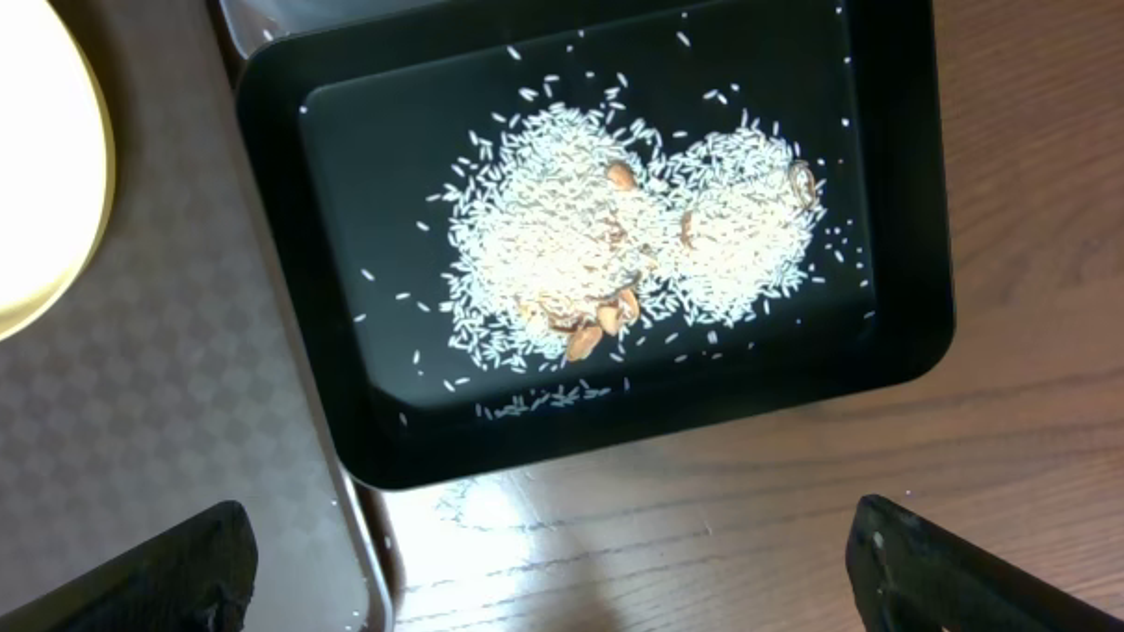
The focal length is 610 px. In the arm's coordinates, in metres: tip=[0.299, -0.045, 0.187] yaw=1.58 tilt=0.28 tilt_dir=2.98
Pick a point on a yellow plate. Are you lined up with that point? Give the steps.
Yellow plate: pixel (30, 123)
Where the gripper would land: (521, 341)
Offset right in the image ≈ -0.214 m
Offset up in the image ≈ 0.099 m
Image right, in the arm's axes = (cos(yaw), sin(yaw)) = (cos(1.58), sin(1.58)) = (-0.009, 1.000)
Image up, in the arm's axes = (-sin(yaw), cos(yaw)) = (-1.000, -0.009)
Move = offset right × image right + offset up × image up = -0.214 × (-0.009, 1.000) + 0.099 × (-1.000, -0.009) = (-0.097, -0.215) m
Goal = tip + move = (0.299, -0.045) + (-0.097, -0.215) = (0.202, -0.260) m
Length of the move = √((-0.097)² + (-0.215)²) = 0.236 m
Lined up (within 0.02 m)? 0.236 ≥ 0.02, so no
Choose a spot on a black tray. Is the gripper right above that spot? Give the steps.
Black tray: pixel (368, 93)
Where the gripper would land: (521, 341)
Offset right in the image ≈ -0.068 m
Offset up in the image ≈ 0.113 m
Image right, in the arm's axes = (cos(yaw), sin(yaw)) = (cos(1.58), sin(1.58)) = (-0.009, 1.000)
Image up, in the arm's axes = (-sin(yaw), cos(yaw)) = (-1.000, -0.009)
Move = offset right × image right + offset up × image up = -0.068 × (-0.009, 1.000) + 0.113 × (-1.000, -0.009) = (-0.112, -0.069) m
Goal = tip + move = (0.299, -0.045) + (-0.112, -0.069) = (0.187, -0.114) m
Length of the move = √((-0.112)² + (-0.069)²) = 0.132 m
Lined up (within 0.02 m)? 0.132 ≥ 0.02, so no
